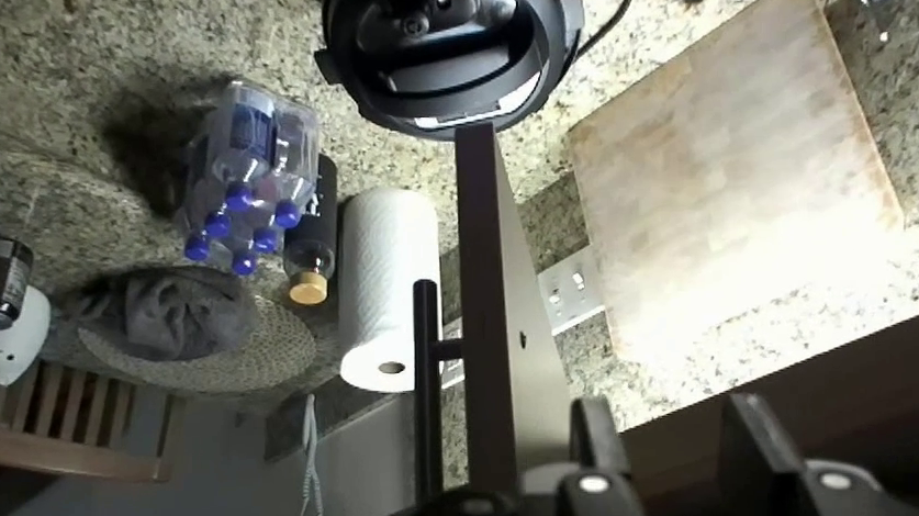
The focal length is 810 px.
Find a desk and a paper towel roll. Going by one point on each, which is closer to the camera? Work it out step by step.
Desk: at (97, 46), depth ≈ 96.0 cm
Paper towel roll: at (389, 267), depth ≈ 119.6 cm
Compare the depths: 96.0 < 119.6
Closer to the camera: desk
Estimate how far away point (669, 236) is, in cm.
103.1
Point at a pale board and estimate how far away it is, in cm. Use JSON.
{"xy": [736, 168], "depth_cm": 98.8}
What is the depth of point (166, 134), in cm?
110.6
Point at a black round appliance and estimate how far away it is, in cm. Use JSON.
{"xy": [448, 74], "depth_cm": 72.6}
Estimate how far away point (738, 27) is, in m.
1.033
